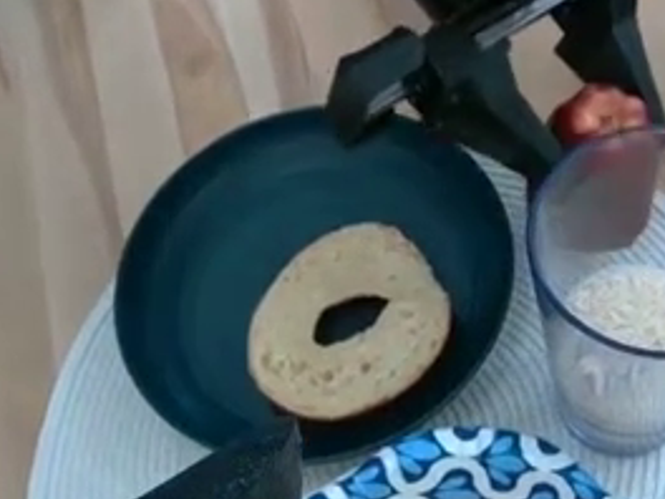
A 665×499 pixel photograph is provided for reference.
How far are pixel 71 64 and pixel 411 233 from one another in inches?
10.60

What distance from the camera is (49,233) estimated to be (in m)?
0.50

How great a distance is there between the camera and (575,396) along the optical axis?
1.012 feet

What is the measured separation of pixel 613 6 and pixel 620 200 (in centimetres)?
10.3

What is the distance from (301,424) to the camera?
0.39 m

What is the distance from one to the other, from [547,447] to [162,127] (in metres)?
0.31

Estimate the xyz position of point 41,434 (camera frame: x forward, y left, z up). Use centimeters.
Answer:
(42.8, 14.3, -9.3)

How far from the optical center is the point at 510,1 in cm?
34.3

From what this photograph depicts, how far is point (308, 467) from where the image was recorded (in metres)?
0.38

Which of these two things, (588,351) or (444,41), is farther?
(444,41)

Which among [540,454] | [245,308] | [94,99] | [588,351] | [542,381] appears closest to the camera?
[588,351]

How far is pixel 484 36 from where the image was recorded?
0.34 meters

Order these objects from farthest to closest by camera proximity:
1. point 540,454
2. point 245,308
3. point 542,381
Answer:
1. point 245,308
2. point 542,381
3. point 540,454

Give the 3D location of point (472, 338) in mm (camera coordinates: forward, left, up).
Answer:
(383, -67, -42)

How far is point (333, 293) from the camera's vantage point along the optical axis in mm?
407

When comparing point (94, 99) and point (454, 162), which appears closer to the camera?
point (454, 162)

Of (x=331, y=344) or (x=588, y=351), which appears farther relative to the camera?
(x=331, y=344)

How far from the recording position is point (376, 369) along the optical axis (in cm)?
37.9

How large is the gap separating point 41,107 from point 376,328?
28.5 cm

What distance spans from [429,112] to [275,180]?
0.13 m

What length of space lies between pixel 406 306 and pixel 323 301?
0.04m

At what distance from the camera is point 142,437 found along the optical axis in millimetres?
415

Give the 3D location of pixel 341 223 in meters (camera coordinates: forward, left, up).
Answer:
(0.442, -0.006, 0.013)
